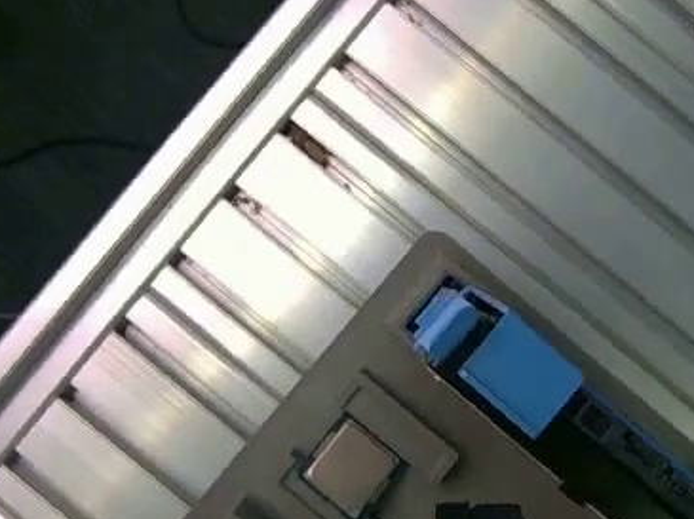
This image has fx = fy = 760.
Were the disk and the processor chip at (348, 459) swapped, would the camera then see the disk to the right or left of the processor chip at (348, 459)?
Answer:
Left
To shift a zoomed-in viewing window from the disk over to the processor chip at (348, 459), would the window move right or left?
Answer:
Left
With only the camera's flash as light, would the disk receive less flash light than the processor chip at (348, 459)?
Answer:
No
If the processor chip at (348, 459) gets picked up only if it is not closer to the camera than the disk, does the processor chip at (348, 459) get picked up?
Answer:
Yes
